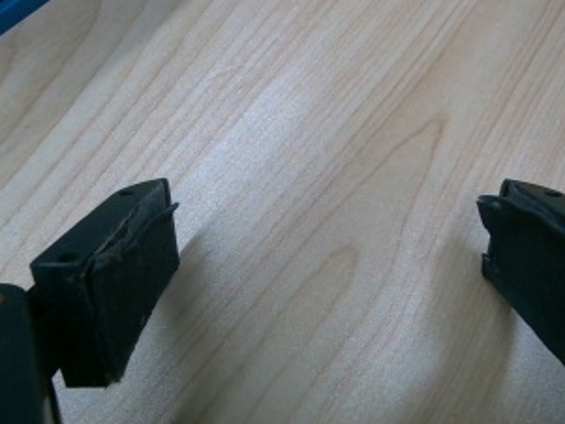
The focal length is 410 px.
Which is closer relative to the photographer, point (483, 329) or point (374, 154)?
point (483, 329)

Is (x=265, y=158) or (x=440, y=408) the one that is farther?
(x=265, y=158)

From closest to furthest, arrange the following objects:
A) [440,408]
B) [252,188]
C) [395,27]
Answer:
[440,408]
[252,188]
[395,27]

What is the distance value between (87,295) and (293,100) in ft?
0.271

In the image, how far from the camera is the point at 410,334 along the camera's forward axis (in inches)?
3.68

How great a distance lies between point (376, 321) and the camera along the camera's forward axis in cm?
9.5

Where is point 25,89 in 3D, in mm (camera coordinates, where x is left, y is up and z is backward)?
(78, 38, -129)

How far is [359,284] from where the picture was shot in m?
0.099

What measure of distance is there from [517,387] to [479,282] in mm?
25

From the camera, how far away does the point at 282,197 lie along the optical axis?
0.110 metres

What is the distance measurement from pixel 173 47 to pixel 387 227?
0.293ft

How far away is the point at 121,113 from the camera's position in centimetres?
12.4

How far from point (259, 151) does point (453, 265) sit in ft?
0.197

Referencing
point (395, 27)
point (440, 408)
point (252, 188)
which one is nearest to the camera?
point (440, 408)

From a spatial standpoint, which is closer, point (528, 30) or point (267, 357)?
point (267, 357)

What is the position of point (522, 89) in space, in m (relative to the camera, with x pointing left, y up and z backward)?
(-0.074, 0.038, -0.121)

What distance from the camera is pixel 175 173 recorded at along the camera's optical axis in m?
0.114

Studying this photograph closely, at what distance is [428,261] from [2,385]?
87mm

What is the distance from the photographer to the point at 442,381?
0.089 meters

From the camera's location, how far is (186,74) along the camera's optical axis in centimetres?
12.9

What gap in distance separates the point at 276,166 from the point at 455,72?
6.5cm

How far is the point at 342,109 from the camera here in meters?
0.121

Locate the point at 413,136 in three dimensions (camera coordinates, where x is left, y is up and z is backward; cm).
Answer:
(-3.8, 2.2, -11.6)
